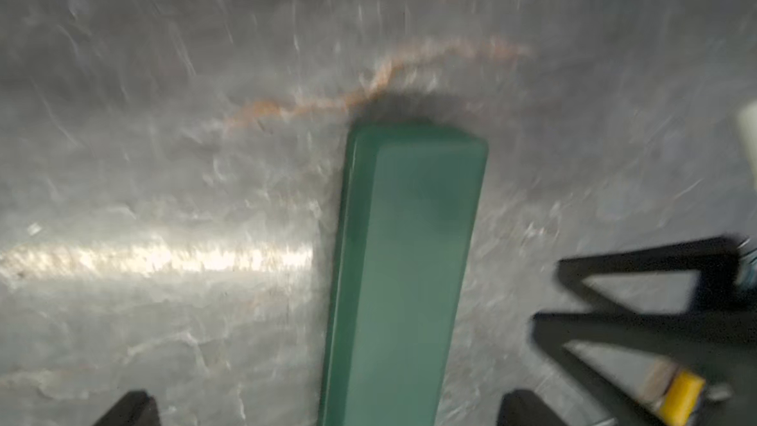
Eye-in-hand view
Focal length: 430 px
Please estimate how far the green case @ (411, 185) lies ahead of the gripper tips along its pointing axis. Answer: 11.7cm.
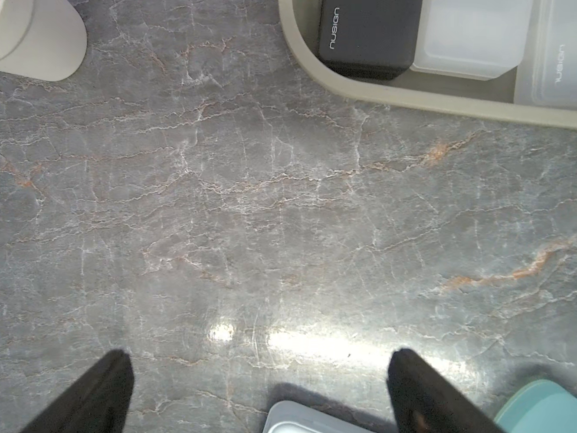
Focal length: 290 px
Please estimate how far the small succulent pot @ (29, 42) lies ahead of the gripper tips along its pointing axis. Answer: 16.6cm.
